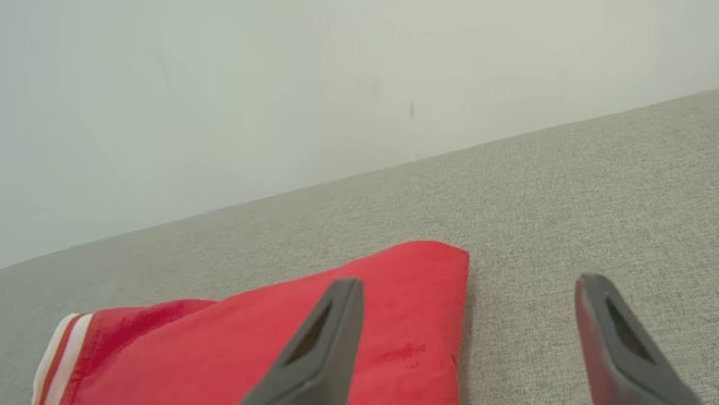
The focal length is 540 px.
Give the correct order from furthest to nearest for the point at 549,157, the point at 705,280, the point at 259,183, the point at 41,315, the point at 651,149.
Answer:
the point at 259,183, the point at 41,315, the point at 549,157, the point at 651,149, the point at 705,280

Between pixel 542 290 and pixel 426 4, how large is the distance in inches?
16.57

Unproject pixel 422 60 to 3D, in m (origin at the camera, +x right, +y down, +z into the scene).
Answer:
(0.071, -0.157, 0.620)

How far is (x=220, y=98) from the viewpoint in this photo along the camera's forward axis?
2.320 ft

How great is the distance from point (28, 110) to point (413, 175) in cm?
56.7

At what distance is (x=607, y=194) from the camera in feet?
1.000

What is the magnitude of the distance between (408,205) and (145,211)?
0.526 meters

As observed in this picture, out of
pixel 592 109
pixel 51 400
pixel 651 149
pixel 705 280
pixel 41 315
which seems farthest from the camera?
pixel 592 109

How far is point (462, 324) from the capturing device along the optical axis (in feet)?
0.838

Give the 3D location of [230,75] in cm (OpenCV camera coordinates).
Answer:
(-14.3, -14.2, 69.1)

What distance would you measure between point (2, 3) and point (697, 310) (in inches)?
31.34

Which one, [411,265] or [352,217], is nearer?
[411,265]

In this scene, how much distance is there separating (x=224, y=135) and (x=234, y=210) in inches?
8.75

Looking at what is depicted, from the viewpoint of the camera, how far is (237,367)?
24.7 centimetres

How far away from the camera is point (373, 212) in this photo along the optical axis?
40.6 cm

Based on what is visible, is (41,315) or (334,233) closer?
(334,233)

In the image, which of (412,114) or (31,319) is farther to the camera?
(412,114)

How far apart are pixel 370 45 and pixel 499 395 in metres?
0.488

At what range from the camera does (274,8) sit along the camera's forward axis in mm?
640

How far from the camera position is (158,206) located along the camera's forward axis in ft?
2.648

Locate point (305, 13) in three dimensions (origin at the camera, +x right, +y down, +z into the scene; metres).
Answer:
(-0.053, -0.200, 0.634)

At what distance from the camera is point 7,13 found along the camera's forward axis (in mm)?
733

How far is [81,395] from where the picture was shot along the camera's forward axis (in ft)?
0.915
